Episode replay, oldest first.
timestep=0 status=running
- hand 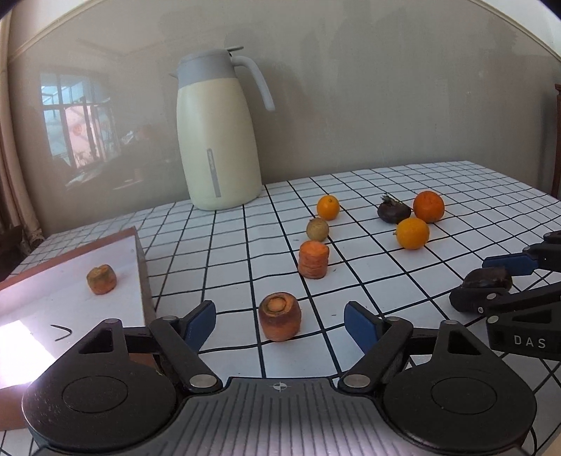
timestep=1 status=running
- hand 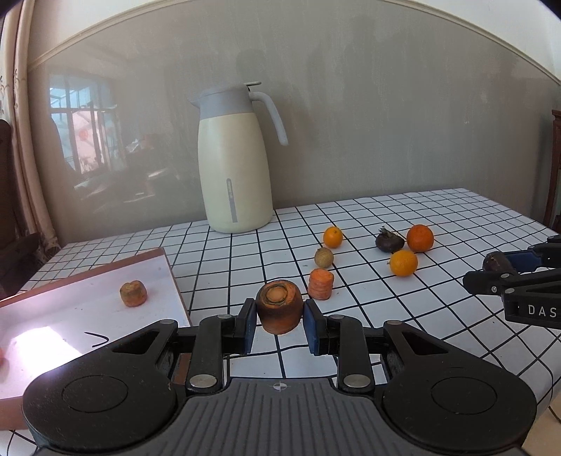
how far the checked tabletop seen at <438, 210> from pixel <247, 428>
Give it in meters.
It comes to 0.585m.
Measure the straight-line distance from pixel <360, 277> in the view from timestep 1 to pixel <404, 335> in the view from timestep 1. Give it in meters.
Just about 0.244m.
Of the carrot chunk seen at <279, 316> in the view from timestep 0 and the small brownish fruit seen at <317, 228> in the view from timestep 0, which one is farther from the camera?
The more distant is the small brownish fruit.
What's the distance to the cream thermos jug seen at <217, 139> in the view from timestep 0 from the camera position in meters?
0.377m from the camera.
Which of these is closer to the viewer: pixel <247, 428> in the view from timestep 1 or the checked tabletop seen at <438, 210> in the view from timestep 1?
Looks like pixel <247, 428> in the view from timestep 1.
